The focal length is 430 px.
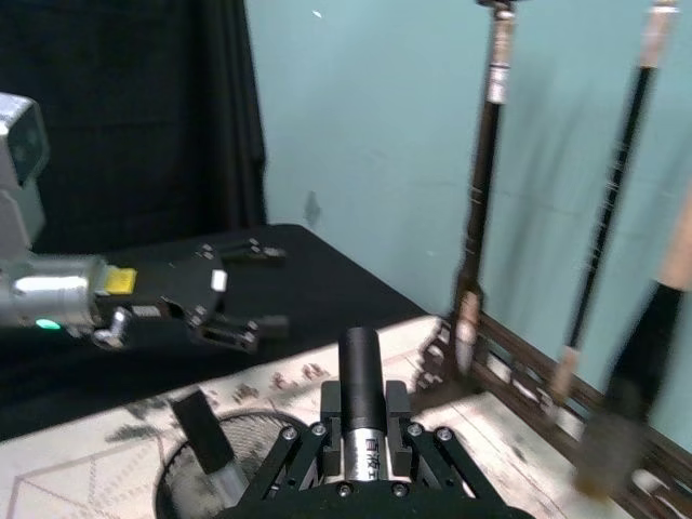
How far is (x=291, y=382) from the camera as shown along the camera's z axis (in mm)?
437

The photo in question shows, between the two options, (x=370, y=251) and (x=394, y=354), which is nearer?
(x=394, y=354)

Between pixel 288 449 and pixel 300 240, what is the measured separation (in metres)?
0.666

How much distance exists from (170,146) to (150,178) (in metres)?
0.083

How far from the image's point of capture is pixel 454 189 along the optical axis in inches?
19.47

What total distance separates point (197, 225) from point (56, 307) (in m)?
0.722

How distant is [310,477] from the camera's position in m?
0.129

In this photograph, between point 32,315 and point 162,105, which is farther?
point 162,105

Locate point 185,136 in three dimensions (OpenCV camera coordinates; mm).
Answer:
(-351, -274, 943)

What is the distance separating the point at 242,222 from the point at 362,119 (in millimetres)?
514

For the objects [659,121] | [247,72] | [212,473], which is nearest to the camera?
[212,473]

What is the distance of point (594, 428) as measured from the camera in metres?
0.230

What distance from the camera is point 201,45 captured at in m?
0.914

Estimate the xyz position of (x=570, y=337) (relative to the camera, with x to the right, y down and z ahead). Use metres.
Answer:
(0.139, 0.048, 0.258)

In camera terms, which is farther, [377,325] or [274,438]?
[377,325]

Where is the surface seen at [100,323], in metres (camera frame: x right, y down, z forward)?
(-0.195, 0.052, 0.339)

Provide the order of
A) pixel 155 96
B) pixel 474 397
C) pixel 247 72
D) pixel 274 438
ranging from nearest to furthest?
pixel 274 438 < pixel 474 397 < pixel 155 96 < pixel 247 72

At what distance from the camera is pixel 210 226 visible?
1045 mm

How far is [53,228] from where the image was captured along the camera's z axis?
0.824 meters

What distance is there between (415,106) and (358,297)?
26.2 centimetres

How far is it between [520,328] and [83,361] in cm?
47.3

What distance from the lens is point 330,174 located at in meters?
0.743

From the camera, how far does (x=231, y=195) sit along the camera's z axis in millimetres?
1007
